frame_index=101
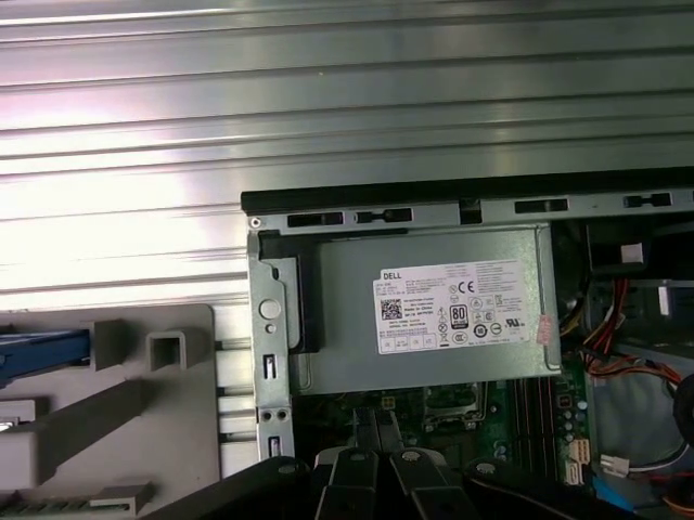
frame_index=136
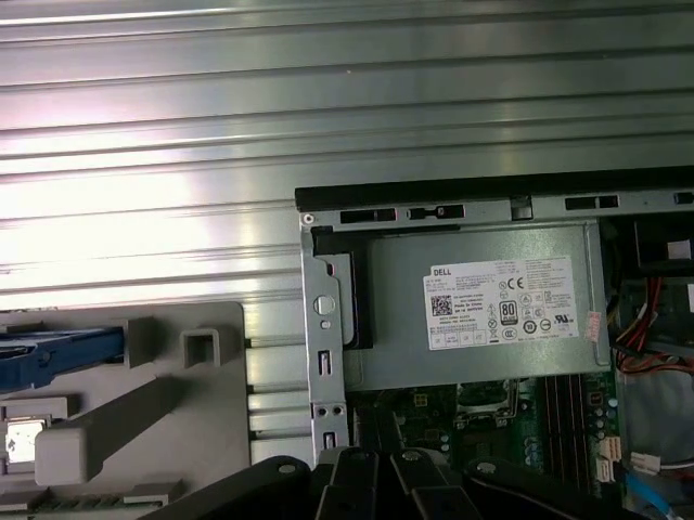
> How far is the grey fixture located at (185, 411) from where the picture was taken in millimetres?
Approximately 364 millimetres.
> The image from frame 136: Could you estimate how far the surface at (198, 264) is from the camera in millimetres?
Roughly 375 millimetres from the viewpoint.
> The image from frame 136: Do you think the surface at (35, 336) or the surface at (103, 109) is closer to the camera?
Closer: the surface at (35, 336)
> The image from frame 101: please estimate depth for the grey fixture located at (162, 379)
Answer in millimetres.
365 millimetres, roughly.
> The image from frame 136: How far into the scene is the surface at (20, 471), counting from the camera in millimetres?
The surface at (20, 471) sits about 350 millimetres away.
